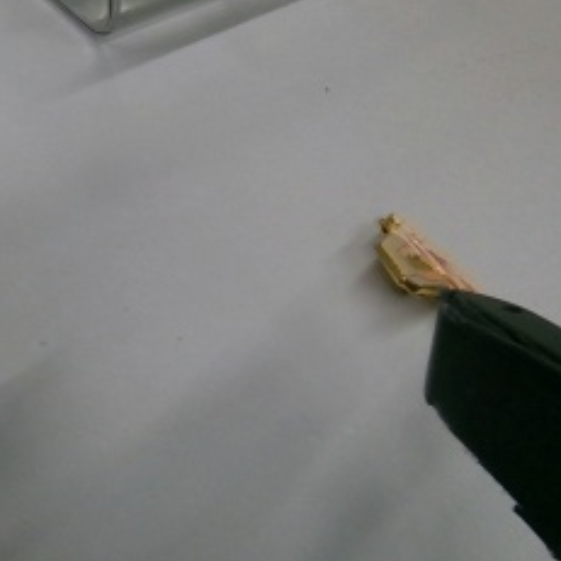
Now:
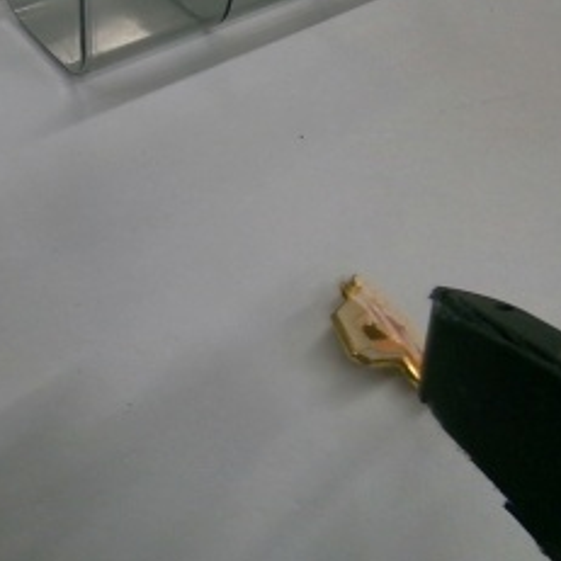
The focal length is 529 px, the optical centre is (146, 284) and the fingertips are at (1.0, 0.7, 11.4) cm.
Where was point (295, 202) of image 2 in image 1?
[326, 148]
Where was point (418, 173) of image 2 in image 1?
[445, 121]
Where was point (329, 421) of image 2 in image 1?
[379, 347]
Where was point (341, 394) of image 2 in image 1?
[389, 322]
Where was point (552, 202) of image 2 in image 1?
out of view
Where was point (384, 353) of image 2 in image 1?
[431, 280]
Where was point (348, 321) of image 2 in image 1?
[392, 251]
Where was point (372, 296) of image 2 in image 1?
[411, 232]
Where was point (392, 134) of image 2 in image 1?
[415, 86]
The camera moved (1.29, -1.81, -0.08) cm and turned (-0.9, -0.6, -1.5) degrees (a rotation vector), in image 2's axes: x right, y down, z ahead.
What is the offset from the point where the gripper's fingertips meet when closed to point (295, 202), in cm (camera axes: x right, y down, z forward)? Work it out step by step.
Match in image 1: (326, 148)
Lens distortion: small
With the camera's turn undone = (326, 148) rotated by (0.9, 0.6, 1.5) degrees = (337, 143)
Disparity in y = 143 − 202 = -59 px
Pixels from centre = 143 − 284 = -141 px
Depth = (focal length × move down − pixels from centre × move ahead) / disparity = (529 × (-1.81) − (-141) × (-0.08)) / (-59) = (-957.49 − 11.28) / (-59) = -968.77 / (-59) = 16.4 cm
Right of the camera = (x − centre x) × depth / focal length = (295 − 146) × 16.4 / 529 = 4.6 cm
Down from the camera = (y − centre y) × depth / focal length = (202 − 284) × 16.4 / 529 = -2.5 cm
From the fingertips = (right, down, depth) − fingertips = (4.6, -2.5, 16.4) − (1.0, 0.7, 11.4) = (3.6, -3.2, 5.0) cm
Is that point where the fingertips would close? no
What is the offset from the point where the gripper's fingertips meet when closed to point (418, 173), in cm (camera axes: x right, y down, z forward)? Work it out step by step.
Match in image 1: (445, 121)
Lens distortion: small
With the camera's turn undone = (445, 121) rotated by (0.9, 0.6, 1.5) degrees = (458, 119)
Disparity in y = 119 − 173 = -54 px
Pixels from centre = 119 − 284 = -165 px
Depth = (focal length × move down − pixels from centre × move ahead) / disparity = (529 × (-1.81) − (-165) × (-0.08)) / (-54) = (-957.49 − 13.2) / (-54) = -970.69 / (-54) = 18.0 cm
Right of the camera = (x − centre x) × depth / focal length = (418 − 146) × 18.0 / 529 = 9.3 cm
Down from the camera = (y − centre y) × depth / focal length = (173 − 284) × 18.0 / 529 = -3.8 cm
From the fingertips = (right, down, depth) − fingertips = (9.3, -3.8, 18.0) − (1.0, 0.7, 11.4) = (8.3, -4.5, 6.6) cm
Is that point where the fingertips would close? no
